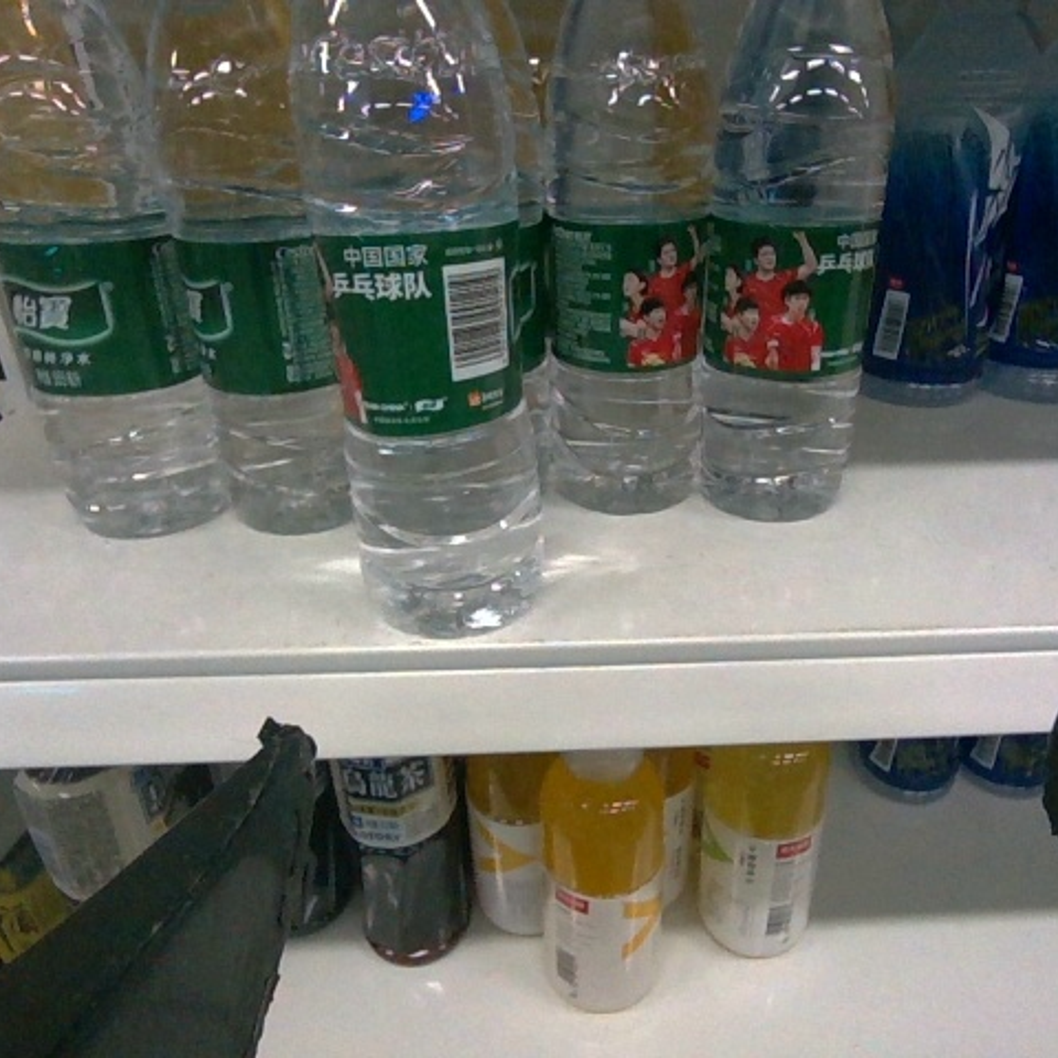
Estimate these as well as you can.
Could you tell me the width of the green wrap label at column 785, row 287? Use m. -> 0.059 m
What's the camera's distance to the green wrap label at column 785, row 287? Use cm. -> 31.0 cm
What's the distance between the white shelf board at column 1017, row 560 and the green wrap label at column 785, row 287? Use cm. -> 13.6 cm
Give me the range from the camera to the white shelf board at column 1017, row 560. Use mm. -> 333 mm
